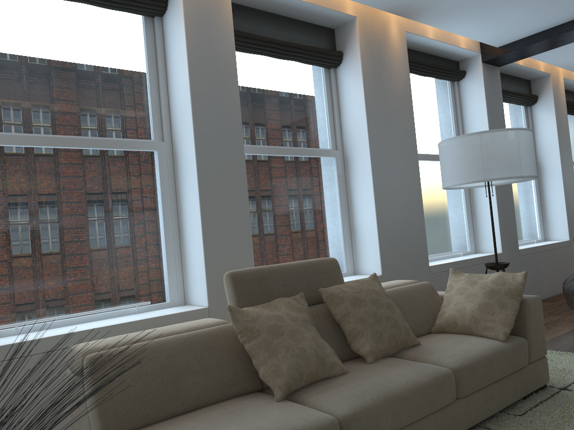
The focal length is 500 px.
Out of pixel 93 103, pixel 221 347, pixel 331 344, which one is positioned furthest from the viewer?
pixel 93 103

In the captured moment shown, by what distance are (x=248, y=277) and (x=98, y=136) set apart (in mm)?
1516

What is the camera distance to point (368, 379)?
234 centimetres

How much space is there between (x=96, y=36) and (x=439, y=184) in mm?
3853

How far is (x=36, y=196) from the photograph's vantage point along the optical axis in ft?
9.86

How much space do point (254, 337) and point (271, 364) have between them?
15 centimetres

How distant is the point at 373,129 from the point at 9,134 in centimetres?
288

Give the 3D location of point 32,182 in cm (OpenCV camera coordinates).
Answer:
(-153, -20, 300)

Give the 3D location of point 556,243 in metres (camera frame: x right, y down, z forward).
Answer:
(3.56, 0.38, 6.57)

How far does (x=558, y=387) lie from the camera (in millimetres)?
3066

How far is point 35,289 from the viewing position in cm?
296

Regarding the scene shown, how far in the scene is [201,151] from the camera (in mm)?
3358

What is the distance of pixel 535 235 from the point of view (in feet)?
22.7

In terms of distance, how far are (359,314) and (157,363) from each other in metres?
1.12

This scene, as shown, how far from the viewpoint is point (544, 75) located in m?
6.95

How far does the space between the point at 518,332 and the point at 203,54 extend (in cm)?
272

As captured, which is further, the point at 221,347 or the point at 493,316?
the point at 493,316

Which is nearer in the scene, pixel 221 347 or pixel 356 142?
pixel 221 347

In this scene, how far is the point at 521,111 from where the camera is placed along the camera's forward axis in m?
7.08

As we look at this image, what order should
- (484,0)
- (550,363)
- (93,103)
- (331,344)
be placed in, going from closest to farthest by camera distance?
(331,344), (93,103), (550,363), (484,0)

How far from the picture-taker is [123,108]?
11.2 ft

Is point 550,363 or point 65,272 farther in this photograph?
point 550,363

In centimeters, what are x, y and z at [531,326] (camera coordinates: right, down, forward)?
(146, 67, 298)
